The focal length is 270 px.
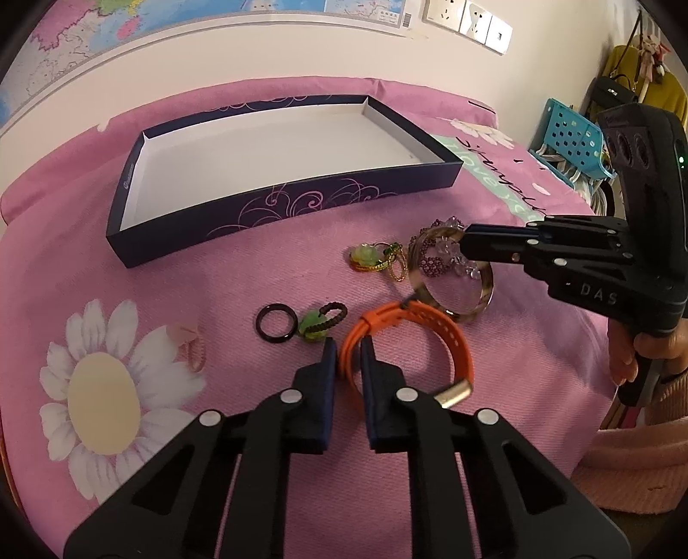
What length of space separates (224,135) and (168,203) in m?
0.121

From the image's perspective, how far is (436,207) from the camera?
0.217 metres

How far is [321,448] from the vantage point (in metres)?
0.066

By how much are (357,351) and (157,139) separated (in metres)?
0.306

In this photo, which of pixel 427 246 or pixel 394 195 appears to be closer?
pixel 427 246

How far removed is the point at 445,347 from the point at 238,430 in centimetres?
11.5

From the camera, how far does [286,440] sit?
64 mm

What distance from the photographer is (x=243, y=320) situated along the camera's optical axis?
13.2 centimetres

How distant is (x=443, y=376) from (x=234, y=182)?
20.8 centimetres

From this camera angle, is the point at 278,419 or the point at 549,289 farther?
the point at 549,289

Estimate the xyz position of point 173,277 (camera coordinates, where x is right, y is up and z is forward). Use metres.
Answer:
(-0.107, 0.000, 0.139)

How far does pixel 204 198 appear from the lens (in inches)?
7.15

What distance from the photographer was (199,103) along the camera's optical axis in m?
0.262

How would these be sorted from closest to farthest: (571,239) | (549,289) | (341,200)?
(549,289) → (571,239) → (341,200)

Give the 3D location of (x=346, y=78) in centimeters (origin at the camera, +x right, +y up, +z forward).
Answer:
(0.1, 31.9, 33.7)

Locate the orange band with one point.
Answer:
(447, 339)

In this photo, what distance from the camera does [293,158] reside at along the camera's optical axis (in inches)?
8.97

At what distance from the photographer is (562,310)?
0.560 feet
